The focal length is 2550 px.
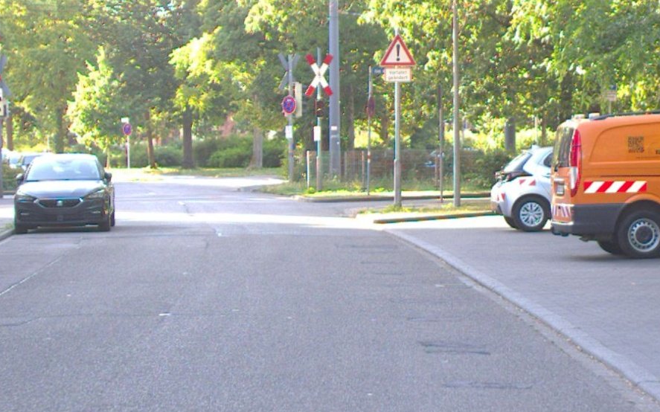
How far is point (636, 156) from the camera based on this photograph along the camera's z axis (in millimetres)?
33966

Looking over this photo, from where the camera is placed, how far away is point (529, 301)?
2611 cm

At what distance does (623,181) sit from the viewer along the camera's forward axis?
33910 millimetres

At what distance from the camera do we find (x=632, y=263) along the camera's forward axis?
31629 mm

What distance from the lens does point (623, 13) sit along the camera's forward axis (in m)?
42.2

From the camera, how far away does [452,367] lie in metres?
17.9

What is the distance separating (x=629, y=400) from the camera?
15652 millimetres

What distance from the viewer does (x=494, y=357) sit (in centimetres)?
1892
